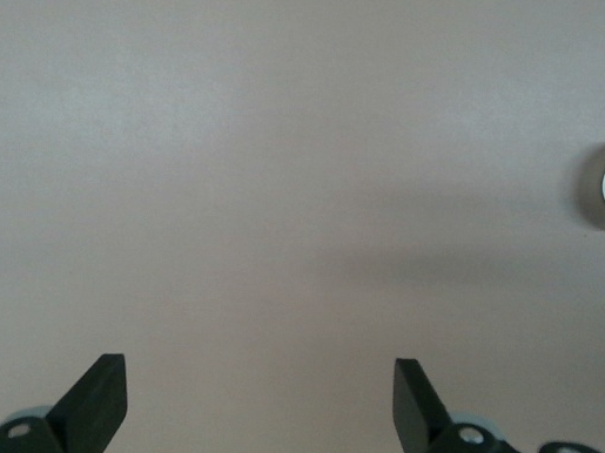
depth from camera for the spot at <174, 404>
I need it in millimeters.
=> 634 millimeters
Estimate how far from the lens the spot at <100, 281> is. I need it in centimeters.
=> 60.3 centimeters
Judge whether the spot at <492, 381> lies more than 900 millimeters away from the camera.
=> no
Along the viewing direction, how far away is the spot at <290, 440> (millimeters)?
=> 649 millimeters
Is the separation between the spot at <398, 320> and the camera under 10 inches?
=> no
